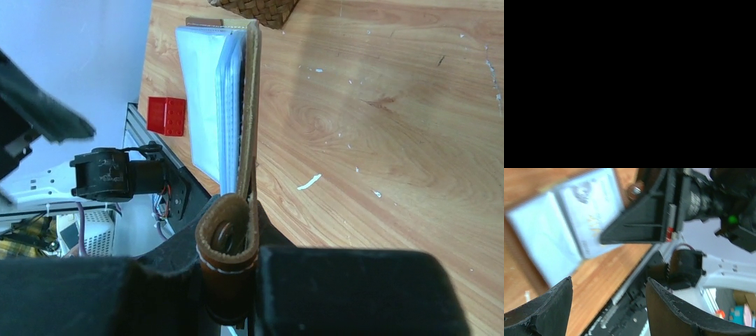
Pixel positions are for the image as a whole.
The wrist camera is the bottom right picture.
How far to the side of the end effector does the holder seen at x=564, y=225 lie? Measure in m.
Lining my fingers up with the holder seen at x=564, y=225 takes a sideways move of 0.051 m left.
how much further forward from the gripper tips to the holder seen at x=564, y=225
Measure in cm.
The along-axis distance from the fingertips to the holder seen at x=564, y=225 works out to 8.8 cm.
